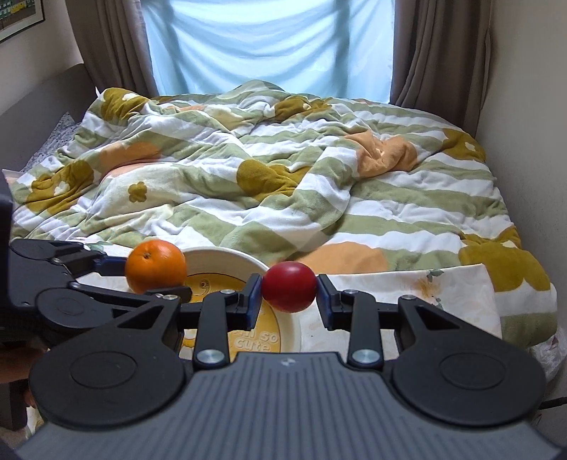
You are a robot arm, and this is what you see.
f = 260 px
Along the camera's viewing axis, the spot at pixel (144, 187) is 64 cm out.
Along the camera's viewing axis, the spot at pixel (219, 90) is 131 cm out.
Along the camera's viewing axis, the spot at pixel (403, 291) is 27 cm out.
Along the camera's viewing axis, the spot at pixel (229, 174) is 64 cm out.
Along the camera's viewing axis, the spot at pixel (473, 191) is 59 cm out.
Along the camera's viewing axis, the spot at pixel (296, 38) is 107 cm out.
